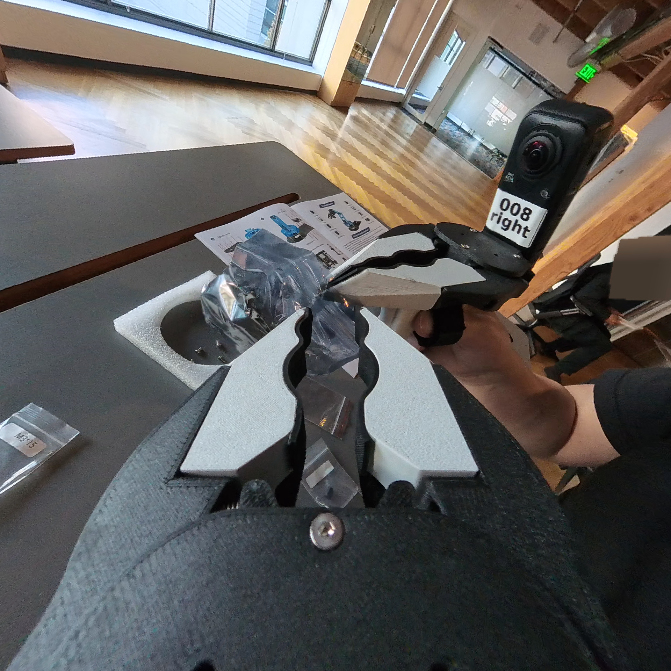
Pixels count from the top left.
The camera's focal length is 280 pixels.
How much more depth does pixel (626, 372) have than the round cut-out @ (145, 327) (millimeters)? 55
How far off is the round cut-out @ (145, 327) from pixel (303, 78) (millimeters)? 6201
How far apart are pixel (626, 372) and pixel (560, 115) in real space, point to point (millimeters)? 307
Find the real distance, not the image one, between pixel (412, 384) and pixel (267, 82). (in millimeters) 5589
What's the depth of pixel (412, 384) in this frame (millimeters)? 87
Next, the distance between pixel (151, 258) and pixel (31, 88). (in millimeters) 2992
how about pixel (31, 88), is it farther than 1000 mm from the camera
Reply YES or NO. YES
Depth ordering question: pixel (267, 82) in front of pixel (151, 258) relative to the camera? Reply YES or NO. NO
